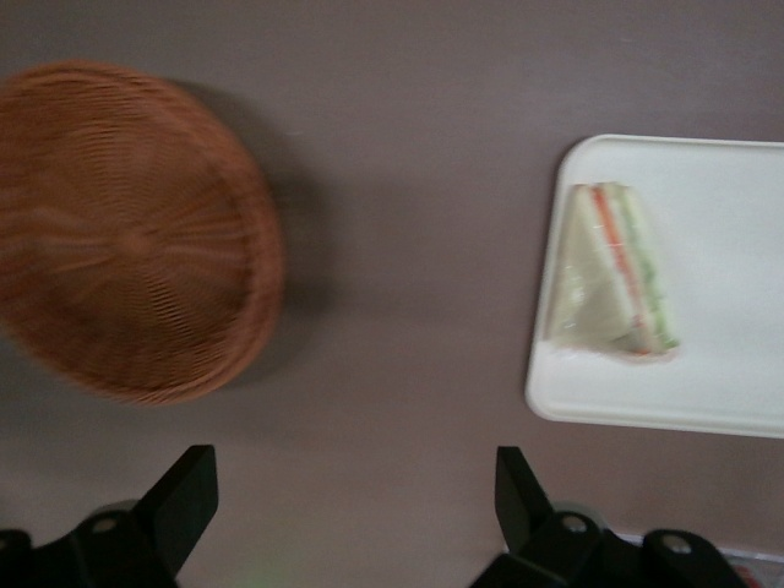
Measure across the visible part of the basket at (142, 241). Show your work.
Real span ≈ 28.4 cm
Edge pixels: (141, 74), (141, 402)
Span in pixels = 402 − 74 = 328 px
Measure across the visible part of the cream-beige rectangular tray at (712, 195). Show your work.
Real span ≈ 26.8 cm
Edge pixels: (654, 427), (669, 138)
Span in pixels = √((669 − 654)² + (427 − 138)²) = 289 px
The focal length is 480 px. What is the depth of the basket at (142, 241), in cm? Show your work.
Distance from the camera = focal length × real span ÷ span in pixels = 480 × 28.4 ÷ 328 = 41.6 cm
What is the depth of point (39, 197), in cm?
42.9
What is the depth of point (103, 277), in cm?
45.1
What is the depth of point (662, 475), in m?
0.485
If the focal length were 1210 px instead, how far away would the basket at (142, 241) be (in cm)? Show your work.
Distance from the camera = focal length × real span ÷ span in pixels = 1210 × 28.4 ÷ 328 = 104.8 cm
